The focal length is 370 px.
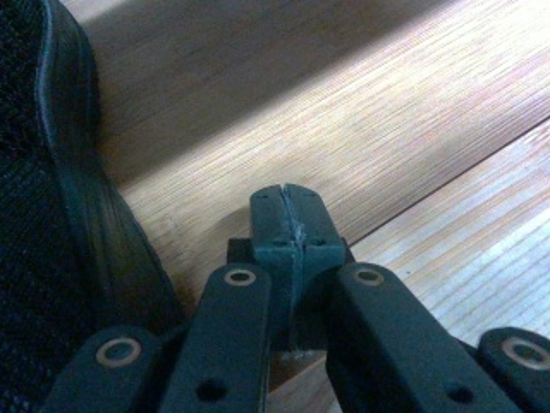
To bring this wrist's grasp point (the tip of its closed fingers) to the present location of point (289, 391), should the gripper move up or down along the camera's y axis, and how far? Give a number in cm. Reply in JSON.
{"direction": "down", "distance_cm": 3.6}

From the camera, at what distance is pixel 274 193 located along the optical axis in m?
0.096

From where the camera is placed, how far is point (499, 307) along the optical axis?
10.5 cm

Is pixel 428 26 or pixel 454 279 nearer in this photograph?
pixel 454 279

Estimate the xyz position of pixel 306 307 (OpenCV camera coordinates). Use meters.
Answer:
(0.007, 0.022, 0.083)

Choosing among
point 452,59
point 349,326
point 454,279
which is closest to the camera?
point 349,326

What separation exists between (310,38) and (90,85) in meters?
0.089

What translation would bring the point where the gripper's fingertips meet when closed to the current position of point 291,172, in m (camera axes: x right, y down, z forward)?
(0.004, -0.018, 0.012)

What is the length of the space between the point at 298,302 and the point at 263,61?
0.101 metres

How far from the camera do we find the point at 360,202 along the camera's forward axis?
0.389 ft

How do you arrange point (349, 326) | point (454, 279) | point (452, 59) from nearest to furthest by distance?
point (349, 326) → point (454, 279) → point (452, 59)

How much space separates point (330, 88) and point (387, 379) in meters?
0.107

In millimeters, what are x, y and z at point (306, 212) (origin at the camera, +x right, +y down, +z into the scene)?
(7, 1, 88)

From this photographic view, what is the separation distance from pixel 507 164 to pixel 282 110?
0.074m

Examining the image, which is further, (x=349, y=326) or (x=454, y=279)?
(x=454, y=279)

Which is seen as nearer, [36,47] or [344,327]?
[344,327]

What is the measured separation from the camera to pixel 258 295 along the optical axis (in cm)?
6.8

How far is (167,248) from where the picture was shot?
0.385 ft

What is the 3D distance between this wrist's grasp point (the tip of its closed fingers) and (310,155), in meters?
0.029

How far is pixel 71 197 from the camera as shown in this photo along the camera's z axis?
0.100 meters

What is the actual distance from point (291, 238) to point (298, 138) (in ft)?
0.193

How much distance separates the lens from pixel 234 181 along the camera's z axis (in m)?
0.125

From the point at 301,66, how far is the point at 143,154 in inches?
2.68

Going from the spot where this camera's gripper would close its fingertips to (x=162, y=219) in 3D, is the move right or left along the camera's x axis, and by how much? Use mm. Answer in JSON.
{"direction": "left", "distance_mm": 39}

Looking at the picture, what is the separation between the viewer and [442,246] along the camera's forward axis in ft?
0.367

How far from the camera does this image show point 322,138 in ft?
0.423

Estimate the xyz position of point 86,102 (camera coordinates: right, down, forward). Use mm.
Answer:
(-71, -39, 134)
